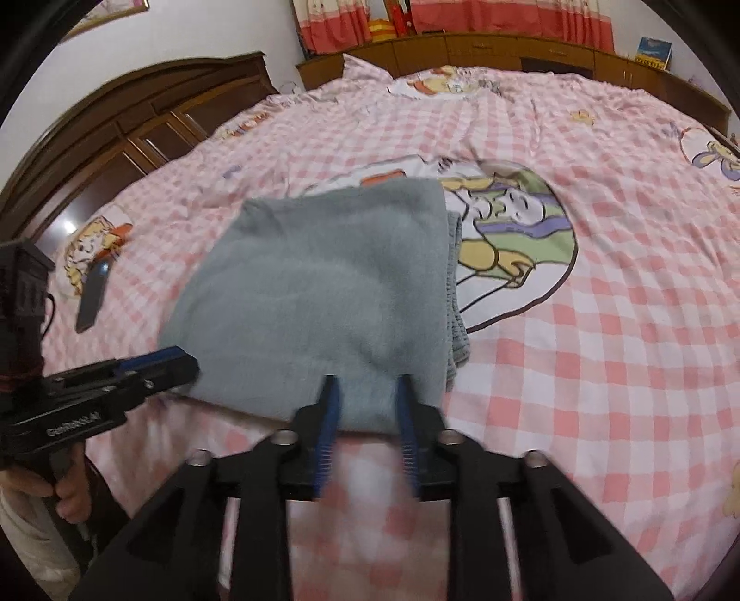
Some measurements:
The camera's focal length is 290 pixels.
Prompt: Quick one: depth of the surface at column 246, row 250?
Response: 24.3 centimeters

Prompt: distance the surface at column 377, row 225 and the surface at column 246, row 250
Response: 13.0 centimeters

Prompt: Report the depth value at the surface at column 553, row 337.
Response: 14.4 centimeters

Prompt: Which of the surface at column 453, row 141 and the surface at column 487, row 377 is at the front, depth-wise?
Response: The surface at column 487, row 377

